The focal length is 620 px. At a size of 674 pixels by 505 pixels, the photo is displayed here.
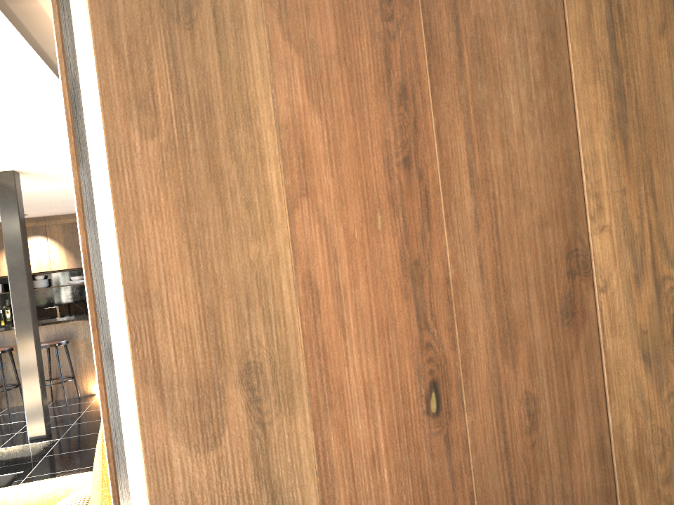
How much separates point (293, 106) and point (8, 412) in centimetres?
782

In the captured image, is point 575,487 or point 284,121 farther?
point 575,487

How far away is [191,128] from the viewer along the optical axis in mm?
1109

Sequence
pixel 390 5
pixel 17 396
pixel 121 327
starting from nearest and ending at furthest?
1. pixel 121 327
2. pixel 390 5
3. pixel 17 396

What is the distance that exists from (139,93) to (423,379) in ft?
2.42

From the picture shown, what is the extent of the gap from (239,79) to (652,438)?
1086 millimetres

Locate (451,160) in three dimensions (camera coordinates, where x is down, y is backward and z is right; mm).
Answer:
(-178, -1202, 221)

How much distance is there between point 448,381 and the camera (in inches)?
47.0

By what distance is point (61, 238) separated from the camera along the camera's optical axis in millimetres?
10838

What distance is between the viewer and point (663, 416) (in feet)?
4.20

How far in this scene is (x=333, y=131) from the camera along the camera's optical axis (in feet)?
3.80

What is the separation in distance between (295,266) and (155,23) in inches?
19.5

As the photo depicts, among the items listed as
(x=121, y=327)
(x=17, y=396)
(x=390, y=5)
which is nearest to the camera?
(x=121, y=327)

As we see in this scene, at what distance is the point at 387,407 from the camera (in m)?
1.17

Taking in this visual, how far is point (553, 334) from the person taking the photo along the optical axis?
4.06ft

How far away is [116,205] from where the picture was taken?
1082 millimetres

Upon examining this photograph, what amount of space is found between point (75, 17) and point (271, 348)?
2.22ft

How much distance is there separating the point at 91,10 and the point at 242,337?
63 centimetres

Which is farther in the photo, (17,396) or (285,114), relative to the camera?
(17,396)

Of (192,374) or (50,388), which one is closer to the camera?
(192,374)

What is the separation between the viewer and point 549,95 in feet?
4.08

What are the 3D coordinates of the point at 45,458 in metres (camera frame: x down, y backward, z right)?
(1.82, -5.47, -2.58)

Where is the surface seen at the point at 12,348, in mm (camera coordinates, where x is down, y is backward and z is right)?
(1212, -7776, -4067)
